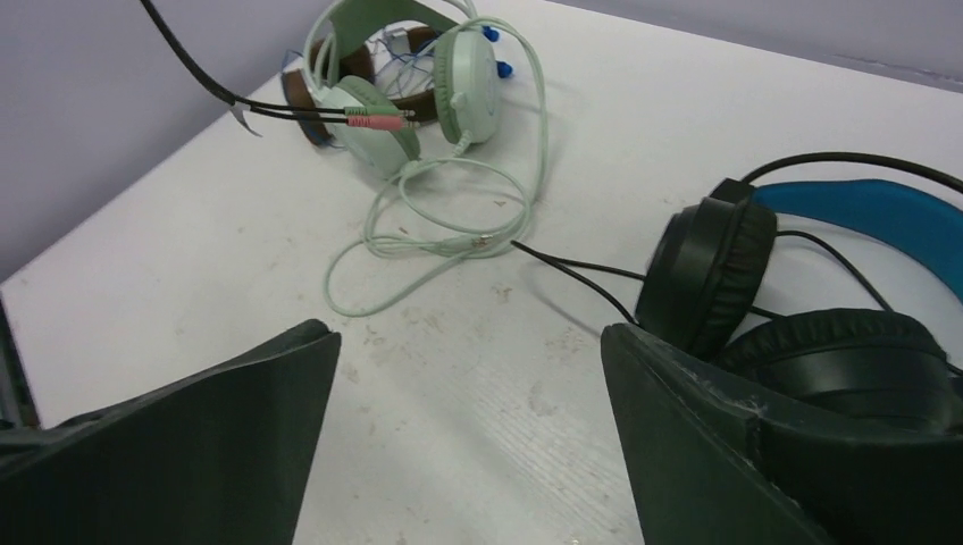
In terms of the image's left and right, which way does the blue headband go to reach the white ear cup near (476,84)? Answer: left
With respect to the picture, does the blue headband head down or up to reach the white ear cup? Answer: up
